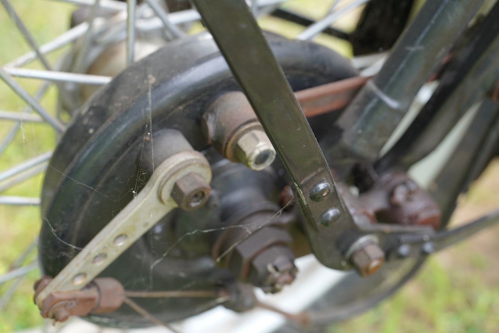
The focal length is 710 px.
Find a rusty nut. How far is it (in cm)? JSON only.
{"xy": [273, 269], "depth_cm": 39.6}
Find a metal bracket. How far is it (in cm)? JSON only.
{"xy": [127, 224], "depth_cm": 34.0}
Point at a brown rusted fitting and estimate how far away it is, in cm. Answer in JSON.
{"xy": [81, 298], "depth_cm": 35.8}
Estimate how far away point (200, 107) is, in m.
0.356
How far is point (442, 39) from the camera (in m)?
0.362
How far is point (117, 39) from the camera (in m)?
0.491
